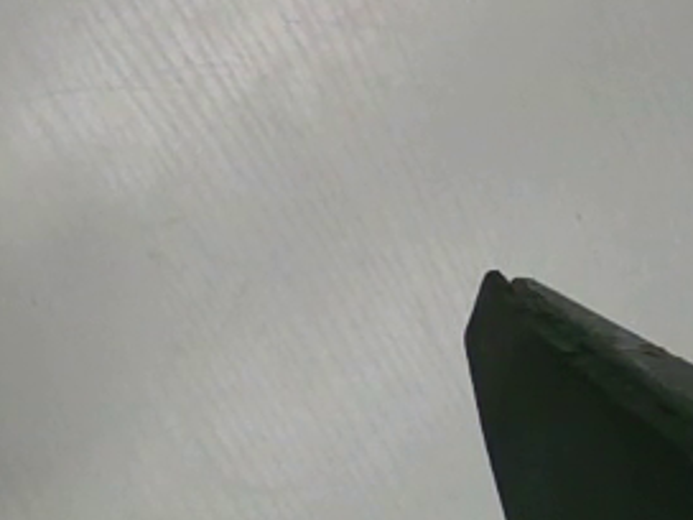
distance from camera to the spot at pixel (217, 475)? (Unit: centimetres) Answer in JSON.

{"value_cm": 32.9}

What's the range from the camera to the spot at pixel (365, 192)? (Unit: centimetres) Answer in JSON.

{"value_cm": 33.5}

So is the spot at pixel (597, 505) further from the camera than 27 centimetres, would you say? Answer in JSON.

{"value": false}

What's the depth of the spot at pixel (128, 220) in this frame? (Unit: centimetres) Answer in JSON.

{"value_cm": 31.1}

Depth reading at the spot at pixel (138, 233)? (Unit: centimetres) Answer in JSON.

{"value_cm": 31.2}

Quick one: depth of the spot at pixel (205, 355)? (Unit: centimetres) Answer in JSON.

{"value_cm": 32.3}

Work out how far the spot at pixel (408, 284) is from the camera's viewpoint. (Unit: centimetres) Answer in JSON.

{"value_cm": 34.3}

